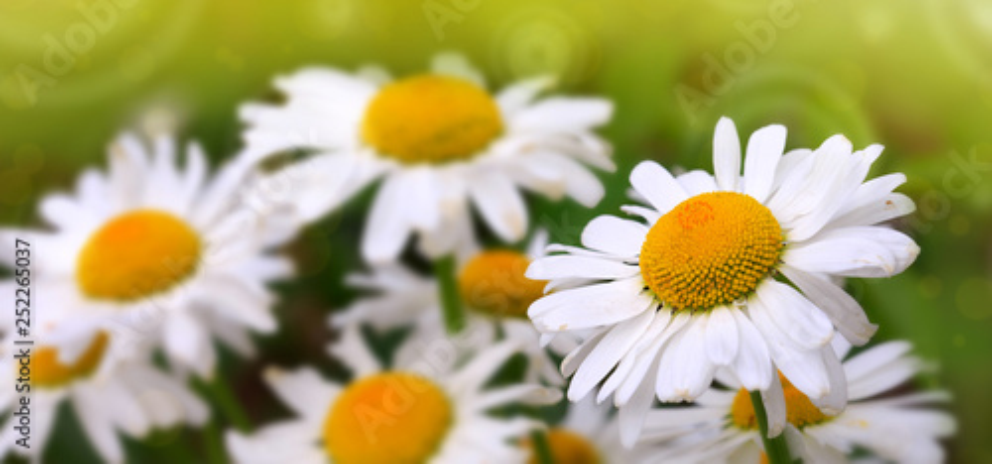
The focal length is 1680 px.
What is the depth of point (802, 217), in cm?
21.0
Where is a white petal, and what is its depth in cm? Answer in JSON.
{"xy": [856, 252], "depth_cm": 19.7}
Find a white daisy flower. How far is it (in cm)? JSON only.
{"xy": [727, 274], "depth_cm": 20.8}
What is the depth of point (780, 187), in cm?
21.7
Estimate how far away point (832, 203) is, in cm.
20.3
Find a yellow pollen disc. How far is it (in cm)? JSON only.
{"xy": [711, 250], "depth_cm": 20.8}
